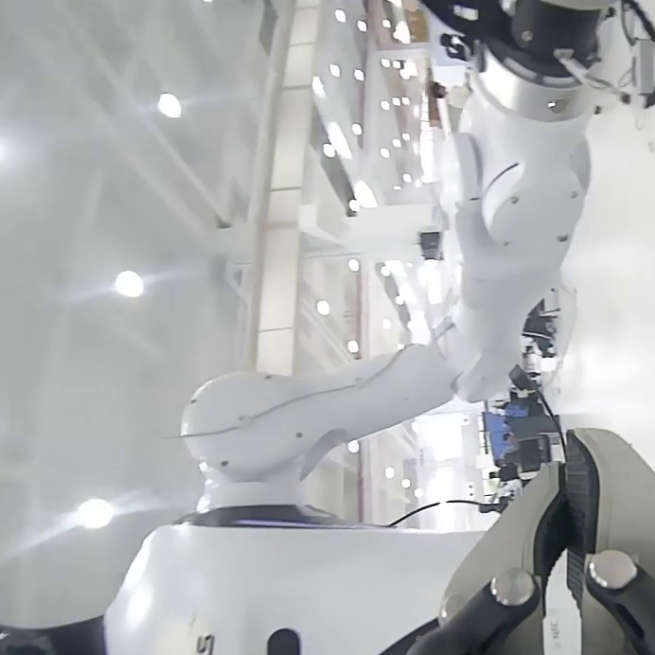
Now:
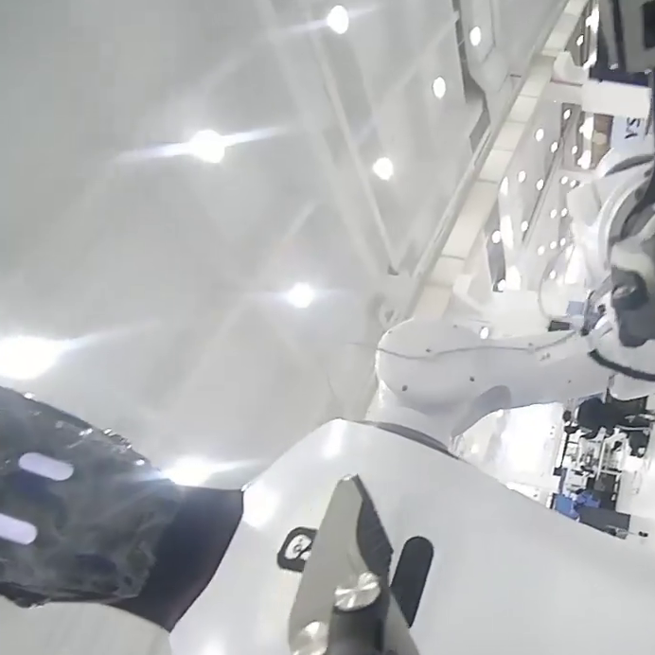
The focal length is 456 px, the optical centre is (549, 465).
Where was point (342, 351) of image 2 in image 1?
[202, 333]
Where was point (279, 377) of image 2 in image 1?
[143, 384]
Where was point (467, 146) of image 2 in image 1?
[258, 51]
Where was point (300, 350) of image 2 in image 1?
[154, 347]
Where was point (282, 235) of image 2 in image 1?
[79, 224]
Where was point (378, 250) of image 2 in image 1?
[198, 205]
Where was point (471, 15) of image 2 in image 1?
out of view
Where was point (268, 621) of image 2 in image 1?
out of view
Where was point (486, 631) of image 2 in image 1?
out of view
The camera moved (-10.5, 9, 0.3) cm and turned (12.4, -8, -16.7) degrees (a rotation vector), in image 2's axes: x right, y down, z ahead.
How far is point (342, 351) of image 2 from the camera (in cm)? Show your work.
Match in image 1: (202, 333)
Lens distortion: too large to triangulate
Estimated depth ≈ 446.0 cm
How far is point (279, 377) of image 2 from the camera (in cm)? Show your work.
Match in image 1: (143, 384)
Lens distortion: too large to triangulate
Estimated depth ≈ 385.1 cm
